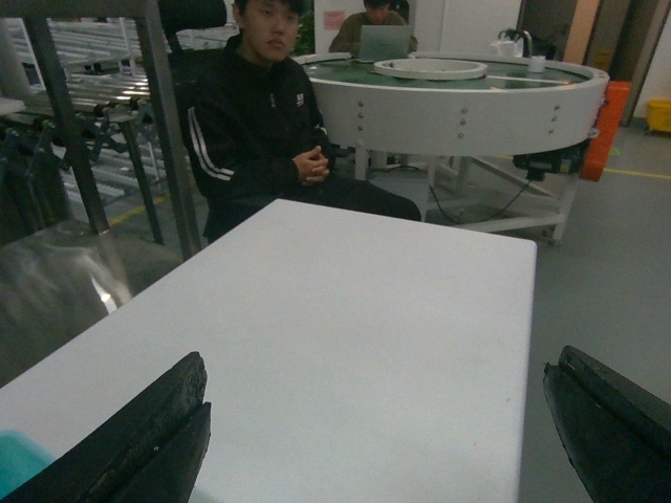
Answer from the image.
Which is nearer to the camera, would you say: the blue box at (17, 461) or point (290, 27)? blue box at (17, 461)
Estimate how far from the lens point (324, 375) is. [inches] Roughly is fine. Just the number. 18
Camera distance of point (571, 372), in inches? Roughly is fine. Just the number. 4
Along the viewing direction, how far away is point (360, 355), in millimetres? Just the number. 475
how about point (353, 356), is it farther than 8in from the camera yes
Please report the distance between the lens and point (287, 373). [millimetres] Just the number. 452
